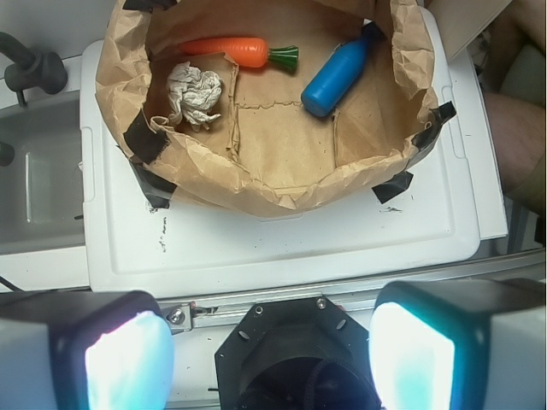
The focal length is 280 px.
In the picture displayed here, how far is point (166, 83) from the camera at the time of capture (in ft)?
0.962

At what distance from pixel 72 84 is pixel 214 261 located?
27.6cm

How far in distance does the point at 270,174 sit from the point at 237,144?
0.151 feet

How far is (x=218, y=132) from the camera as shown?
0.296m

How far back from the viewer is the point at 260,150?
0.297 metres

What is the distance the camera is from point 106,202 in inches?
11.64

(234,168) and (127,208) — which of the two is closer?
(234,168)

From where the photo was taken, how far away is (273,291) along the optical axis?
28.2 centimetres

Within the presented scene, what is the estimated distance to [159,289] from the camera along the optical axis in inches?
11.29

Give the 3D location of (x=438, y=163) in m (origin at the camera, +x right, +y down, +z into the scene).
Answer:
(0.190, -0.049, 0.293)

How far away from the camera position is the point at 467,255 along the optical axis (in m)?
0.278

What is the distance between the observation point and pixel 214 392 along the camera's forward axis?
285mm

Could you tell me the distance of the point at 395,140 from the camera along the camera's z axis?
28.6 centimetres

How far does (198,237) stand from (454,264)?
269 millimetres

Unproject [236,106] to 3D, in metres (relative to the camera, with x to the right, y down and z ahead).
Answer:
(-0.025, -0.109, 0.298)

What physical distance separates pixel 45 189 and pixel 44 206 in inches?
0.84

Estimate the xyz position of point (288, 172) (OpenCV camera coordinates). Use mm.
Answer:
(30, -39, 296)

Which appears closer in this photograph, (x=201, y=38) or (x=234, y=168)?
(x=234, y=168)

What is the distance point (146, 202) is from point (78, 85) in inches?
6.95

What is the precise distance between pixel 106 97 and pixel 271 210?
0.143 metres

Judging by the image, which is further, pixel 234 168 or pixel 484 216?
pixel 484 216
